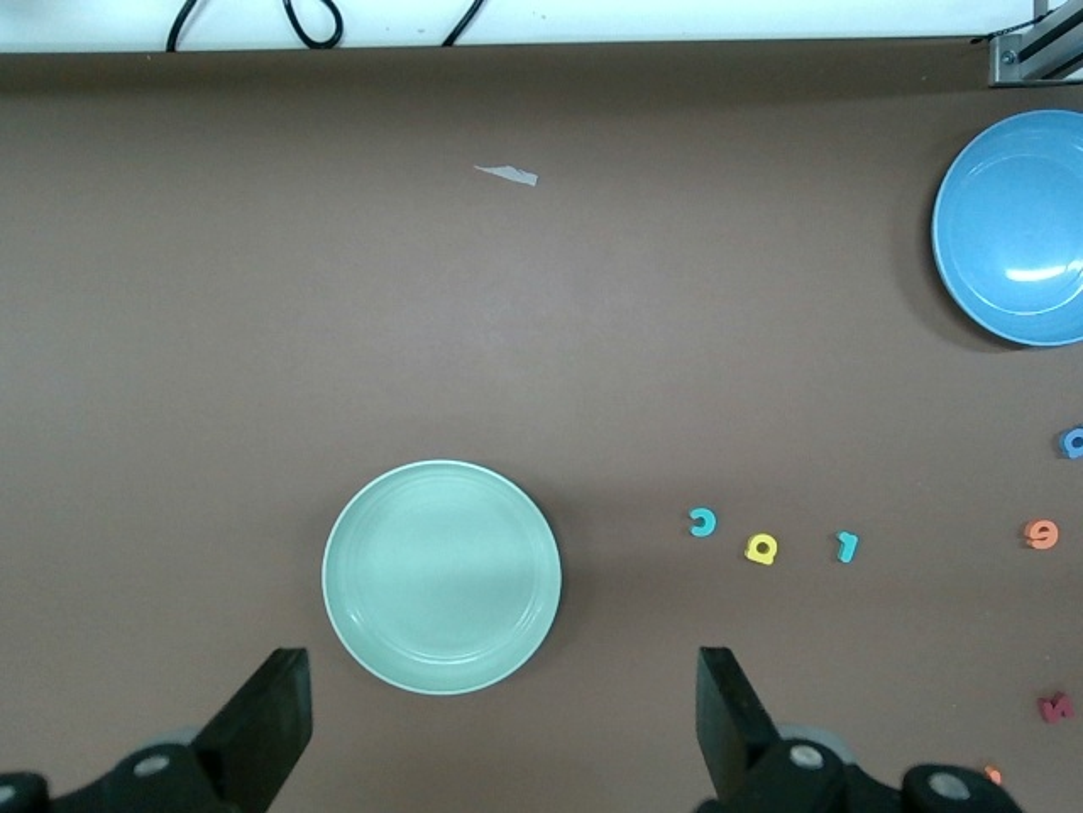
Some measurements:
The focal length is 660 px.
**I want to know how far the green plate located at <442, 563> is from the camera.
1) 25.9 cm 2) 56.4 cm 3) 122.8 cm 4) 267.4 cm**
2) 56.4 cm

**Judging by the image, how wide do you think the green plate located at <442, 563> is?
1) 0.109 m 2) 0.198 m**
2) 0.198 m

